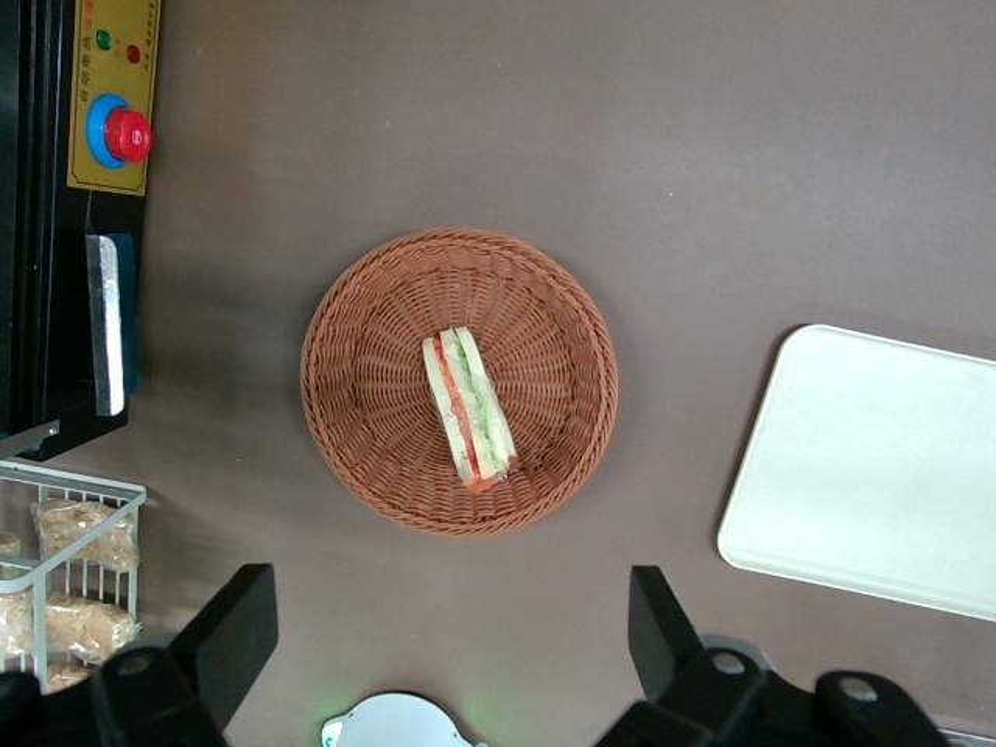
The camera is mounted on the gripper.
Is the plastic-wrapped sandwich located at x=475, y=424 less likely than the basket located at x=424, y=284 to fit entirely within the robot hand?
A: yes
B: no
=> B: no
Is the arm less likely to bump nearby things while moving the basket located at x=424, y=284 than while moving the plastic-wrapped sandwich?
A: no
B: yes
=> A: no
